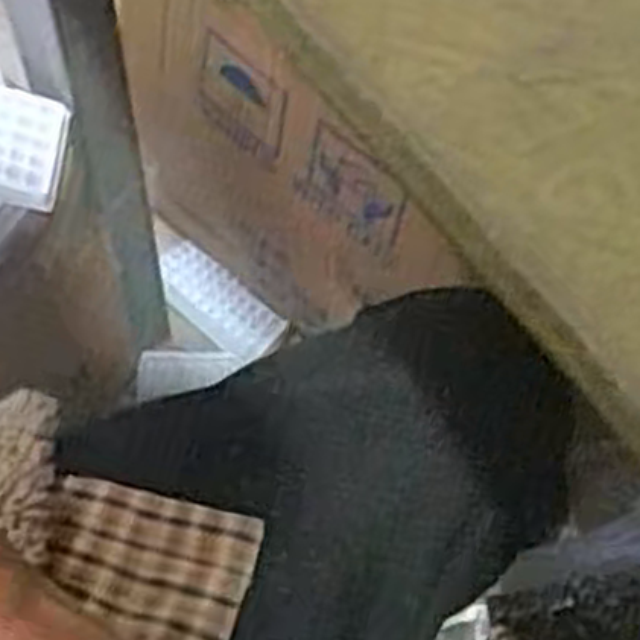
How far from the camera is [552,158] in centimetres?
27.2

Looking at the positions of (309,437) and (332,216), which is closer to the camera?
(309,437)

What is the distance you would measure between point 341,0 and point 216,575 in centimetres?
18.0

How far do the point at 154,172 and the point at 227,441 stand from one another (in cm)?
57.1

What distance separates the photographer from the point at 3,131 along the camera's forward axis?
2.505 feet

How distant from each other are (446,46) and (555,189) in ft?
0.150

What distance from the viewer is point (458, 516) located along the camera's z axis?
0.431 meters

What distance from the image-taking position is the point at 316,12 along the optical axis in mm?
290

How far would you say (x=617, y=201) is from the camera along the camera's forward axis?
268mm

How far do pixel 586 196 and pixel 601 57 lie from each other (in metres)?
0.045

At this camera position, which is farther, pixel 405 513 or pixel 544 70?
pixel 405 513

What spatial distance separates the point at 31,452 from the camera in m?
0.395

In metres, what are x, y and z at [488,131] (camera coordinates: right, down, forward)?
(0.039, -0.043, 0.273)

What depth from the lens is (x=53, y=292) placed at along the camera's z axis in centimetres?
84.9

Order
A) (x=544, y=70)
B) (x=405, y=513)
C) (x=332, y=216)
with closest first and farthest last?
1. (x=544, y=70)
2. (x=405, y=513)
3. (x=332, y=216)

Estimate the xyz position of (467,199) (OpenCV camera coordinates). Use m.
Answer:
(0.033, -0.026, 0.265)

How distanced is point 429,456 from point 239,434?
7.1 cm

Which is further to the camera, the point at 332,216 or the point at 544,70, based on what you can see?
the point at 332,216

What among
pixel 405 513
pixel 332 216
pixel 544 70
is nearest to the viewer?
pixel 544 70

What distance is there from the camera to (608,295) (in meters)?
0.254

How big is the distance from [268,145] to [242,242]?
13.7 cm

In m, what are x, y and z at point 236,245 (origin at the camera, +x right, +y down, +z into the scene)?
(-0.069, -0.062, 1.028)

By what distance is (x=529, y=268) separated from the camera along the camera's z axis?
10.10 inches
